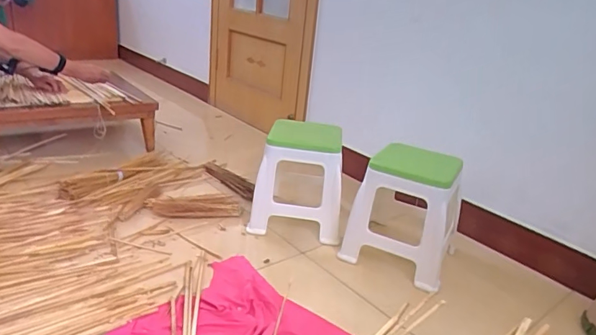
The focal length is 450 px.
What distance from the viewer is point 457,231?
4.939 feet

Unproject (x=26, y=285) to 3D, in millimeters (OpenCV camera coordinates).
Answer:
(-674, 292, 1116)

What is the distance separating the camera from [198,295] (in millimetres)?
1142

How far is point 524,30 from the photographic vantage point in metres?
0.985

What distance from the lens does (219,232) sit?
145.0 cm

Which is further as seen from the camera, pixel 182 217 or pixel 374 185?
pixel 182 217

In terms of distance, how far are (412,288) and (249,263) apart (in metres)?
0.464

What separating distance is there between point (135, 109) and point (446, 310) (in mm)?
1365

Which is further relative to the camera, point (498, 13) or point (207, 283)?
point (207, 283)

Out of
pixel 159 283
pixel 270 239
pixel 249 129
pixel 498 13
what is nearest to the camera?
pixel 498 13

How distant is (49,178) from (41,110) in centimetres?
25.4

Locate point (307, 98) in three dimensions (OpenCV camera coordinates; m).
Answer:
(0.047, -0.339, 2.200)

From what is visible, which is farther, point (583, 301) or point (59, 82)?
point (59, 82)

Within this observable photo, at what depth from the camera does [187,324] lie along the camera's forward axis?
1.051m

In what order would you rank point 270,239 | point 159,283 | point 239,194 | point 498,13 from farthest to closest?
1. point 239,194
2. point 270,239
3. point 159,283
4. point 498,13

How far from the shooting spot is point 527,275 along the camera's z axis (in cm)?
135.0

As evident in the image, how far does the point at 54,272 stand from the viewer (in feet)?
3.870

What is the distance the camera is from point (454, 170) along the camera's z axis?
3.977ft

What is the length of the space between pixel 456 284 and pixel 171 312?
807 mm

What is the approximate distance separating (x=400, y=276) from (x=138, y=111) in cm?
122.2

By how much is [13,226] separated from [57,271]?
29.8 centimetres

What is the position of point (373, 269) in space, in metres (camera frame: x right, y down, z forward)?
(0.219, 0.297, 1.306)

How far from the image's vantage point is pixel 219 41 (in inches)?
102.97
